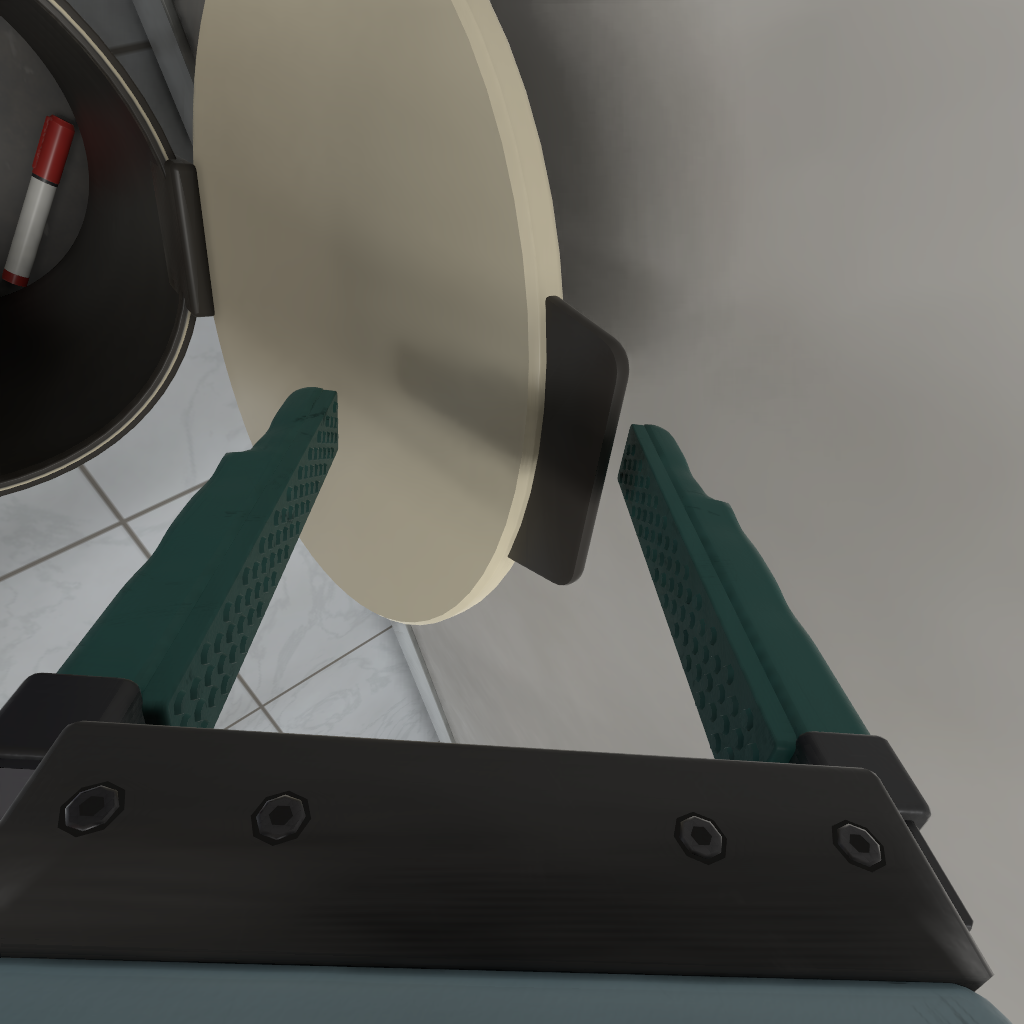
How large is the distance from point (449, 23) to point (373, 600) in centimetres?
19.9

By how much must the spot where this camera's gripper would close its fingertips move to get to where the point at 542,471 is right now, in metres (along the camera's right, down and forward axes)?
(0.015, 0.009, 0.002)

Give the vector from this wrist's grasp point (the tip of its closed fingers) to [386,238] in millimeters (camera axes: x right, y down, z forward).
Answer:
(-30, -61, 21)

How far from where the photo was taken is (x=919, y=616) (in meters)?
0.178

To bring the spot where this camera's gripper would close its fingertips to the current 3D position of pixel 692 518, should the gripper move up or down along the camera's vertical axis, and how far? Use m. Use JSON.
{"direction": "down", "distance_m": 0.021}

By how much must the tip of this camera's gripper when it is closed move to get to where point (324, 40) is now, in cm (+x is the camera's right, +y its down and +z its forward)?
(-4.7, -11.7, 1.8)

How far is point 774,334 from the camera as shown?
17.2cm

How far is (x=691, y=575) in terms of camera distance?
115 mm

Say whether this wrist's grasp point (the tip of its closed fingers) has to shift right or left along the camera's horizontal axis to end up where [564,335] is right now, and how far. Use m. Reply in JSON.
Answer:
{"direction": "right", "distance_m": 0.020}

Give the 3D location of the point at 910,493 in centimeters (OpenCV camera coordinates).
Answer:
(10.1, -0.5, 16.1)

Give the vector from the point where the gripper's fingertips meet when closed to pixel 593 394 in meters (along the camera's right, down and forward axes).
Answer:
(0.026, -0.007, -0.020)

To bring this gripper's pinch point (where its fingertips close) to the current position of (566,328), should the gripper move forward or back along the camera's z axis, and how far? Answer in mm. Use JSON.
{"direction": "back", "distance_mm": 19}

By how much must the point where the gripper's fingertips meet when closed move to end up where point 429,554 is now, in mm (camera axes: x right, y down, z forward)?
(-21, 35, 54)

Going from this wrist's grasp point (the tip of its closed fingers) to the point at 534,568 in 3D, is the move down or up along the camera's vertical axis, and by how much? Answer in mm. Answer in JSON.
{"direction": "down", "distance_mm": 36}

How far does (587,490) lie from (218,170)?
232 millimetres

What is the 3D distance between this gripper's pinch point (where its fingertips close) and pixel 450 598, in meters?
0.072

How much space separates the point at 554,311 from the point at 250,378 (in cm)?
21.5

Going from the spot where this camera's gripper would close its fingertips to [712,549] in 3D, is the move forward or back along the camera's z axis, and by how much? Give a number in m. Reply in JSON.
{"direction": "back", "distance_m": 0.050}

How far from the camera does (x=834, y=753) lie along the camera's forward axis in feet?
0.259

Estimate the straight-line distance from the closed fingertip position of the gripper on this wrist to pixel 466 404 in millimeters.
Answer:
18
